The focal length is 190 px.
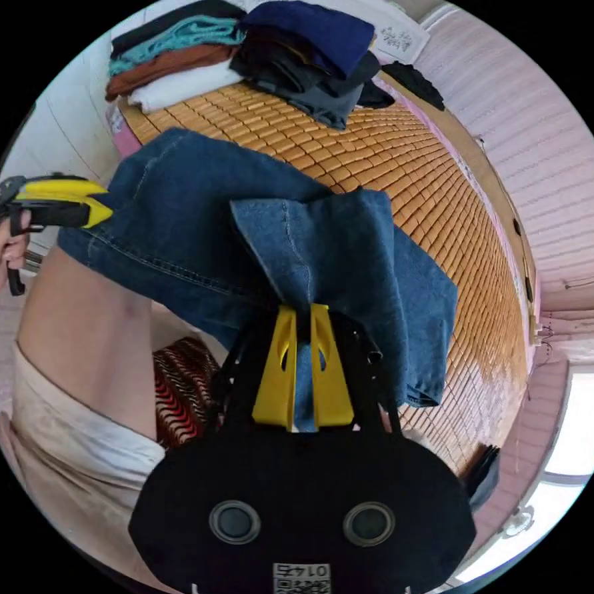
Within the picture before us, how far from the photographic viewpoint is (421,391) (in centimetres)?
20.1

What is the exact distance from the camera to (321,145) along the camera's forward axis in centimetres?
24.2

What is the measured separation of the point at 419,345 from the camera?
0.704ft

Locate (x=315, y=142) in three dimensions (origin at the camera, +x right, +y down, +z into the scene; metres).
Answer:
(0.027, -0.248, 0.241)

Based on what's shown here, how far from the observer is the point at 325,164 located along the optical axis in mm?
237

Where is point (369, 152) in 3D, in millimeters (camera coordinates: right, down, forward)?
(129, -269, 271)

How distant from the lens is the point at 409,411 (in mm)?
231

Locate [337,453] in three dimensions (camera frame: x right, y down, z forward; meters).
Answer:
(0.011, 0.044, 0.041)

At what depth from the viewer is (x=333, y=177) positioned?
0.237 m

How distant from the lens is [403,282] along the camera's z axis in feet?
0.704

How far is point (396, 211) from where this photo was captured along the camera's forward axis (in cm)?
26.0

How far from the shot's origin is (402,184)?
28.0 cm
